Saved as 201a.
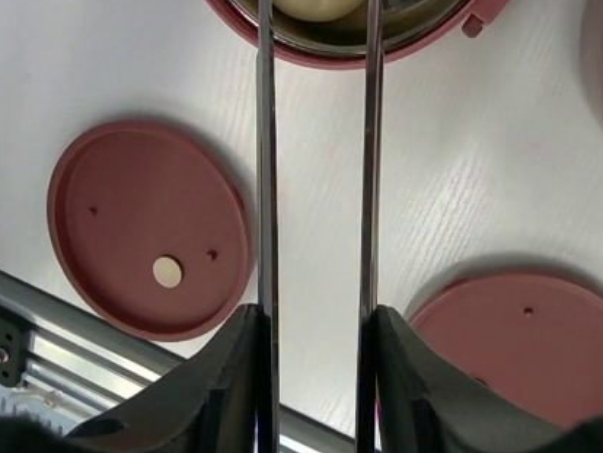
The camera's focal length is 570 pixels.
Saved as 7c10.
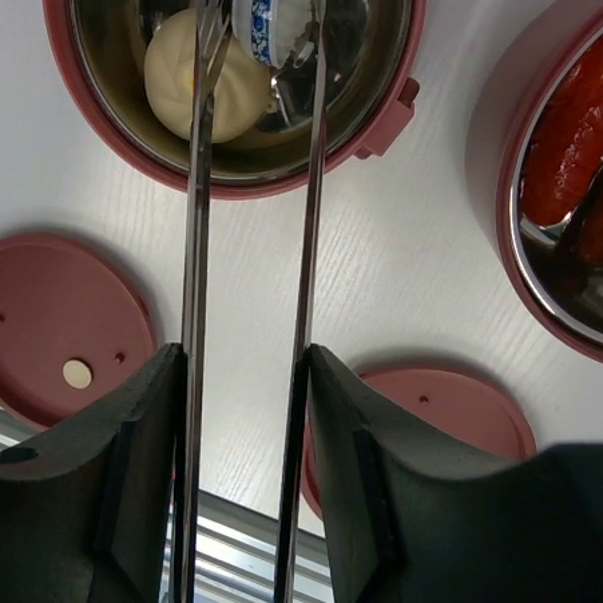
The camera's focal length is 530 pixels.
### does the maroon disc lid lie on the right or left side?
left

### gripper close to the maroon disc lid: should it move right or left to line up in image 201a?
left

